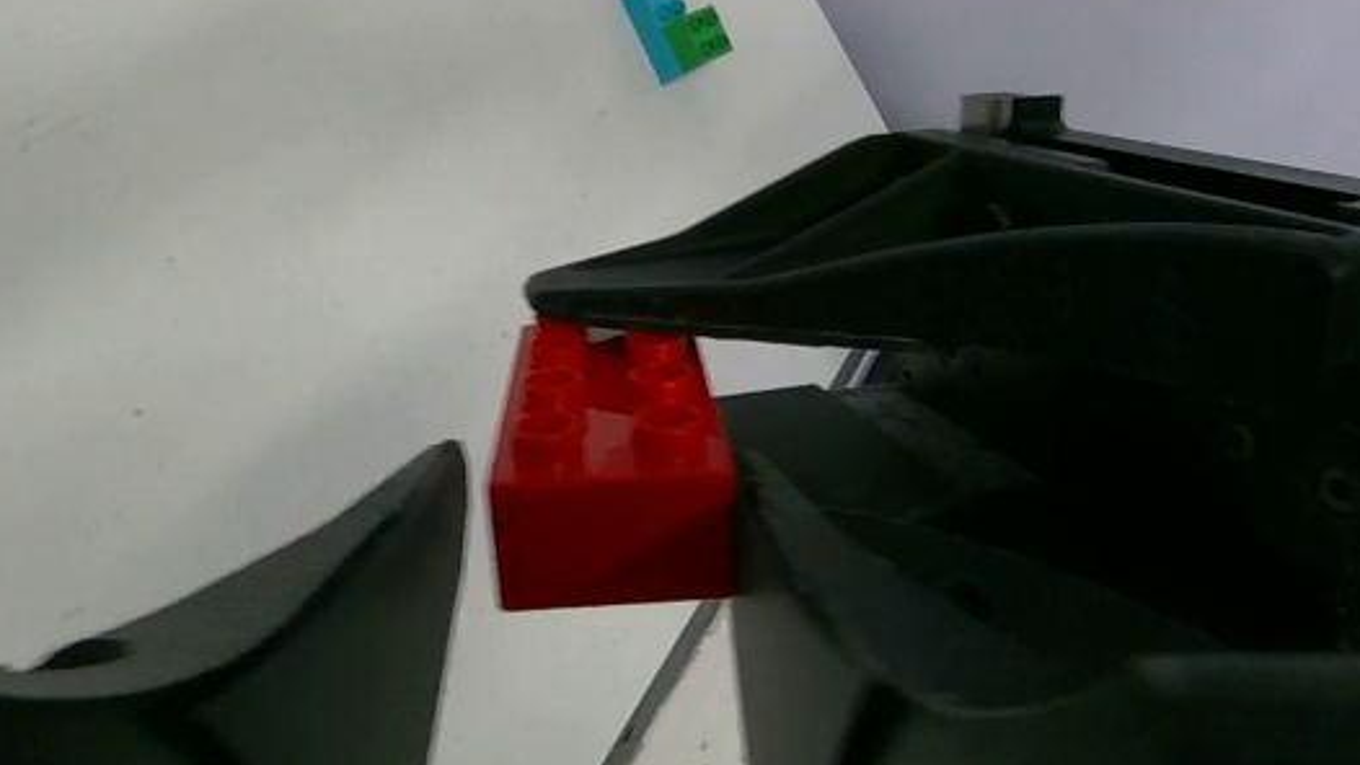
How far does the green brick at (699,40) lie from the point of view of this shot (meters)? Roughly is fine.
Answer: 0.63 meters.
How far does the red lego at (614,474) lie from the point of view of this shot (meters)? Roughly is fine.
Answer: 0.13 meters.
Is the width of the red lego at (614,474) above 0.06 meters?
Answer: No
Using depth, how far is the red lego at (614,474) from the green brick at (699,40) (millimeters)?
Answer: Roughly 539 millimeters.
